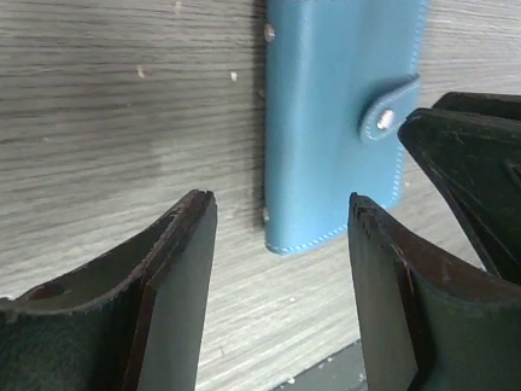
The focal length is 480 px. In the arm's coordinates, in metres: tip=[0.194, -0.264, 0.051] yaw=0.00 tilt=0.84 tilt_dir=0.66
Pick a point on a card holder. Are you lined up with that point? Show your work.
Card holder: at (344, 34)
Going straight down, the gripper lands at: (212, 167)
Offset right in the picture ~ 0.041 m
Offset up in the picture ~ 0.048 m
Picture right, in the arm's axes = (cos(yaw), sin(yaw)) = (cos(0.00), sin(0.00)) = (1.000, 0.000)
Picture up, in the arm's axes = (-sin(yaw), cos(yaw)) = (0.000, 1.000)
Move = offset right * picture right + offset up * picture up = 0.041 * (1.000, 0.000) + 0.048 * (0.000, 1.000) = (0.041, 0.048) m
Target = tip + move = (0.194, -0.264) + (0.041, 0.048) = (0.235, -0.216) m
Distance to move = sqrt(0.041**2 + 0.048**2) = 0.063 m
Lined up (within 0.02 m)? 0.063 >= 0.02, so no
